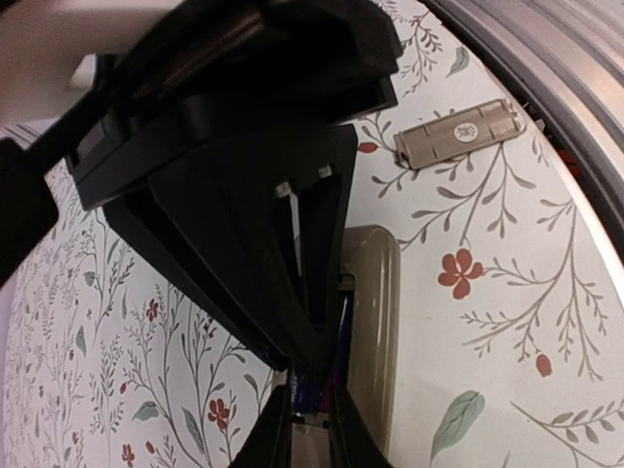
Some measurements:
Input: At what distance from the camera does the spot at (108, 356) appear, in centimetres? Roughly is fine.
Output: 21 cm
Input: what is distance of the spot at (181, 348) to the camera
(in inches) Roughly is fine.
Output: 7 in
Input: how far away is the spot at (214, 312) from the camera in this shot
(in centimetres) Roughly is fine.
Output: 9 cm
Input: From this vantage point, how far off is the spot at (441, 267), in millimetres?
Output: 125 mm
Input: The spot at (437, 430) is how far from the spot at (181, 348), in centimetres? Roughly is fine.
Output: 14 cm
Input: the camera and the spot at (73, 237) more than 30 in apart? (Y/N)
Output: N
